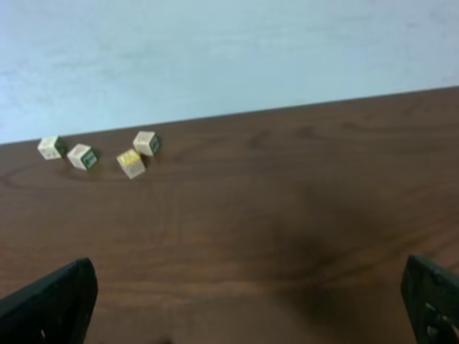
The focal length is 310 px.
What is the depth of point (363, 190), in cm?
44.4
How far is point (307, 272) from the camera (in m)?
0.370
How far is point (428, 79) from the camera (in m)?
0.572
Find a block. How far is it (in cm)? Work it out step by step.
Pixel: (129, 161)
Endpoints: (125, 152), (137, 175)
Span in pixels = √((137 − 125)² + (175 − 152)²) = 26 px
Actual span ≈ 4.1 cm
Depth = focal length × actual span / span in pixels = 310 × 4.1 / 26 = 48.9 cm
